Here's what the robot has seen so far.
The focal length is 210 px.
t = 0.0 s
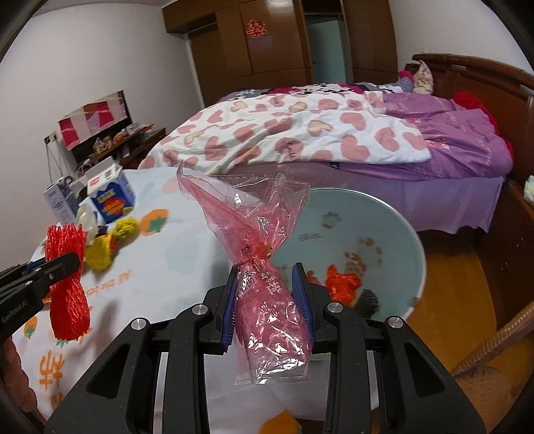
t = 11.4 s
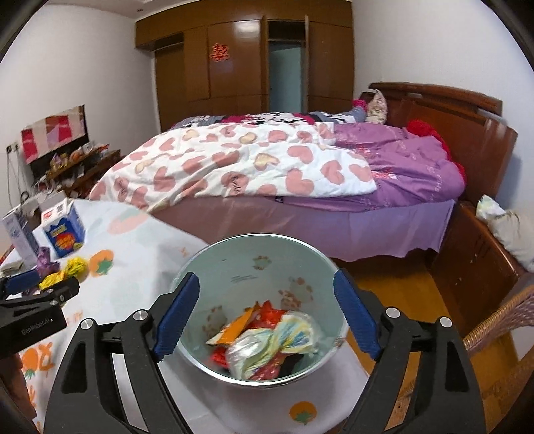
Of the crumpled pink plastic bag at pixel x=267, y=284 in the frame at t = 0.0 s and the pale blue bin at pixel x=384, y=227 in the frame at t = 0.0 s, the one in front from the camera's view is the crumpled pink plastic bag.
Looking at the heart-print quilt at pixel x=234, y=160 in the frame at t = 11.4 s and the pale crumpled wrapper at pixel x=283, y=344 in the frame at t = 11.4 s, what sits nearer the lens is the pale crumpled wrapper.
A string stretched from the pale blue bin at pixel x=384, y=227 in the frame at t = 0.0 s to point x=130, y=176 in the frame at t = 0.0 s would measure 57.2 cm.
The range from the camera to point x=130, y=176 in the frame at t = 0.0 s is 45.6 cm.
